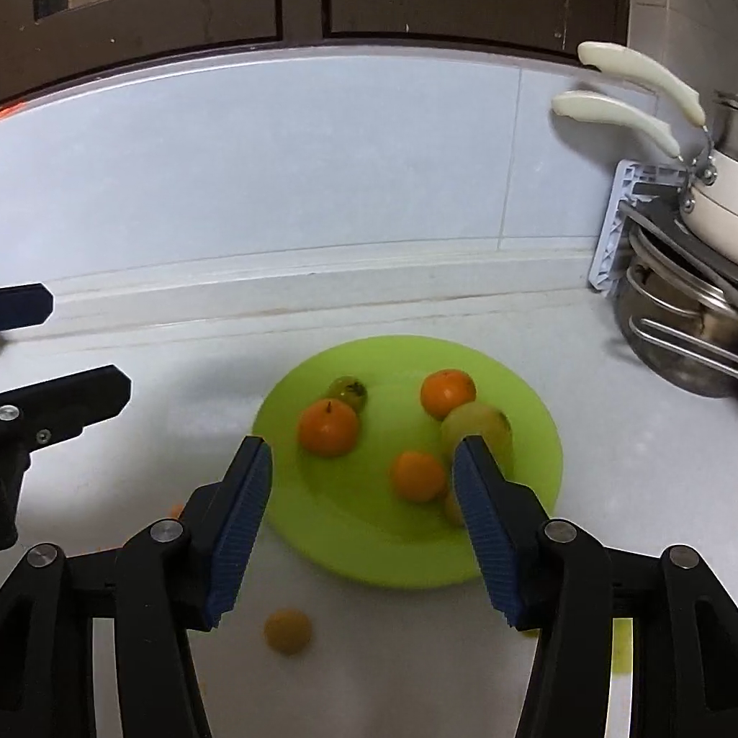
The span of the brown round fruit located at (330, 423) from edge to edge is 4.2 centimeters.
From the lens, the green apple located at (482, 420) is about 27.1 centimeters away.
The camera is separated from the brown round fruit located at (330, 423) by 28.7 centimeters.
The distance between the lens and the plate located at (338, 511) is 26.6 centimeters.
